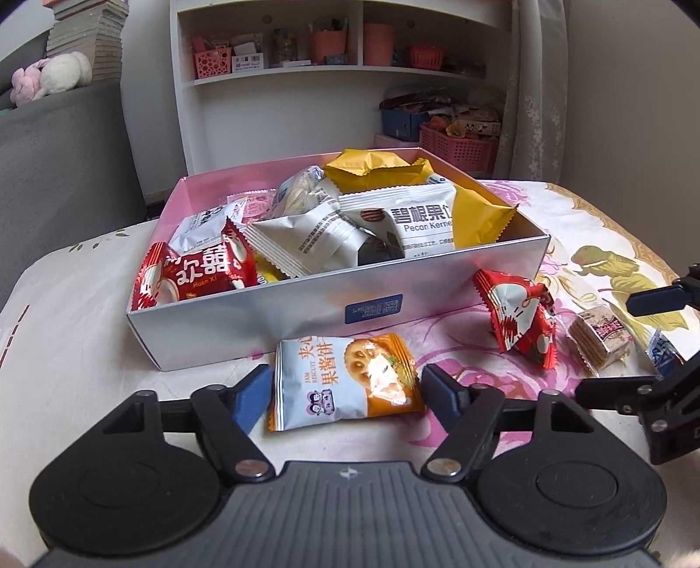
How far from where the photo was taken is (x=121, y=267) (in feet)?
0.77

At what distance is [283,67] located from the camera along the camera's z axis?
736 mm

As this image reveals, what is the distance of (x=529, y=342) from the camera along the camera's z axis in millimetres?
160

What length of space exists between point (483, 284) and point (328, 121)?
1.09m

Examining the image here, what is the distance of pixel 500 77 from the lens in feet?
2.69

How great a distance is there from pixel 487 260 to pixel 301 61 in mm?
896

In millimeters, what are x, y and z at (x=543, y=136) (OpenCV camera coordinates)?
(535, -437, 685)

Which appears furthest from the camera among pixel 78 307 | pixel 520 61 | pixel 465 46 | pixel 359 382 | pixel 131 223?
pixel 465 46

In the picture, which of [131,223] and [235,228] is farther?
[131,223]

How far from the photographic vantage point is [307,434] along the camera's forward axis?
5.46 inches

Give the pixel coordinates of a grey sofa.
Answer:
(57,144)

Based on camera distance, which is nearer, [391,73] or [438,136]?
[438,136]

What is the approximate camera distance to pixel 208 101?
33.75 inches

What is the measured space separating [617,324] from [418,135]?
0.98 m

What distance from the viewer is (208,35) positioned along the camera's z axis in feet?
2.04

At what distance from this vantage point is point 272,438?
13.6 centimetres

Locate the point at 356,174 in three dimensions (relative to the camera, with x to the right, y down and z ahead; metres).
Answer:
(0.007, -0.084, 0.214)

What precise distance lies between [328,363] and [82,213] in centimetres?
68.7
